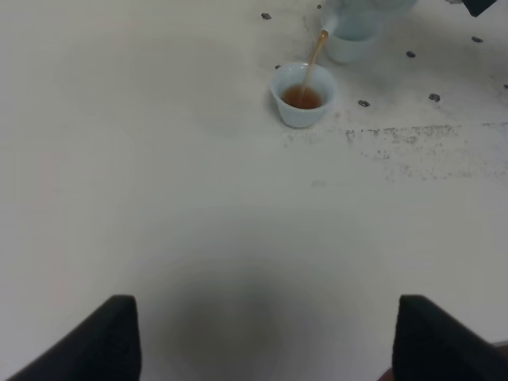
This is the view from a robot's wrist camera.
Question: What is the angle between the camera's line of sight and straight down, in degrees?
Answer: 33 deg

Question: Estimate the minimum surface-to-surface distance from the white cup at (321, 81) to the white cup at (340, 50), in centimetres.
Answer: 5.0 cm

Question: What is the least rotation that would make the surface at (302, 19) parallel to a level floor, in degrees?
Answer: 0 deg

